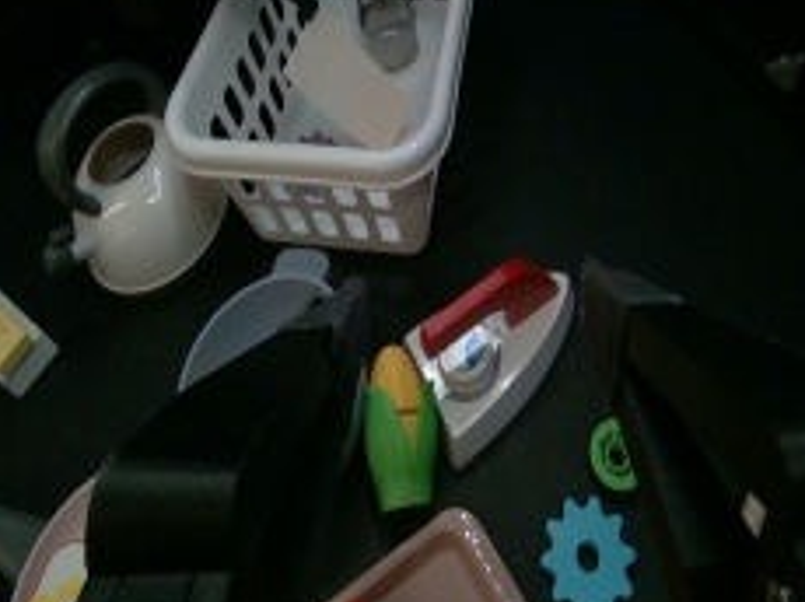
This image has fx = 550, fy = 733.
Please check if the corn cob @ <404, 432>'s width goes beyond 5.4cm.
No

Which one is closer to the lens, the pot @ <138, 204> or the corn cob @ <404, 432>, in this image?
The corn cob

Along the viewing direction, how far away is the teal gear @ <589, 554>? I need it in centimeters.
Around 31cm

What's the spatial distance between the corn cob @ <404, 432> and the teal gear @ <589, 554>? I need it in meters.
Around 0.12m

